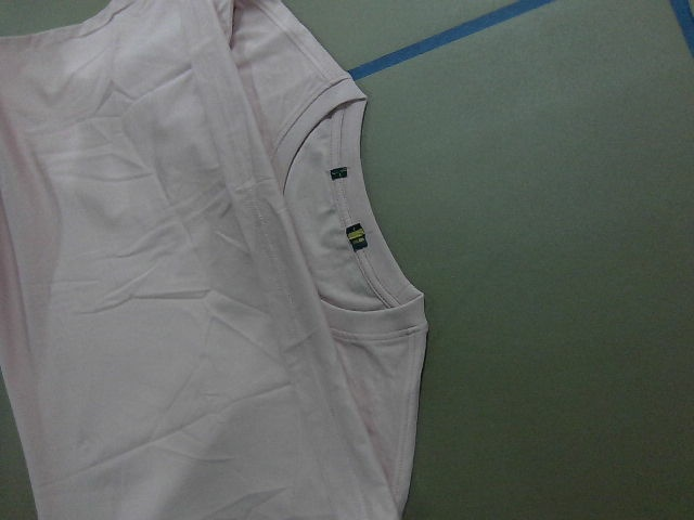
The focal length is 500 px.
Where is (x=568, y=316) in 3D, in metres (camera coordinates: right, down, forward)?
(0.139, 0.037, 0.317)

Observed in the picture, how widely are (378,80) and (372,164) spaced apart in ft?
0.21

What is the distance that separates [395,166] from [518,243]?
0.335 ft

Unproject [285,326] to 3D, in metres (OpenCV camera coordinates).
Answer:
(-0.046, 0.050, 0.370)

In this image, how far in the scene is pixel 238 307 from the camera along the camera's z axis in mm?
384

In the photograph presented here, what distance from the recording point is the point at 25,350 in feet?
1.45

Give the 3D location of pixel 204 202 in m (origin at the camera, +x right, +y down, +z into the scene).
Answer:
(-0.116, -0.046, 0.405)

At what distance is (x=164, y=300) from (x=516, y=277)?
0.27 m

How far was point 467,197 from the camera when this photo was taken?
1.131 feet

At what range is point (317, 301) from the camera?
366mm

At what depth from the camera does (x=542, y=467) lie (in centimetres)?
31.1

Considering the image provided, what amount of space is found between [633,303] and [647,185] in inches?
2.93

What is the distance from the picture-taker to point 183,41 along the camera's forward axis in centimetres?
43.3

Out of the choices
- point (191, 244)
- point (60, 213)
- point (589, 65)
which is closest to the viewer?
point (589, 65)

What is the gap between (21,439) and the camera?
431 millimetres

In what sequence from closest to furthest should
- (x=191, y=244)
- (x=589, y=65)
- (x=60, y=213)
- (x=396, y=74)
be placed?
1. (x=589, y=65)
2. (x=396, y=74)
3. (x=191, y=244)
4. (x=60, y=213)

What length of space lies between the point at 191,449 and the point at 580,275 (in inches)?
12.01

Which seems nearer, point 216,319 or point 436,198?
point 436,198

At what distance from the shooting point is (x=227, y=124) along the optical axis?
1.336 ft

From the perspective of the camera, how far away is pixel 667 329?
0.983ft

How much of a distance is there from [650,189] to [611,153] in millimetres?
32

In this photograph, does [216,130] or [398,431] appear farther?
[216,130]

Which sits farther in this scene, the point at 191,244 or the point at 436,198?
the point at 191,244
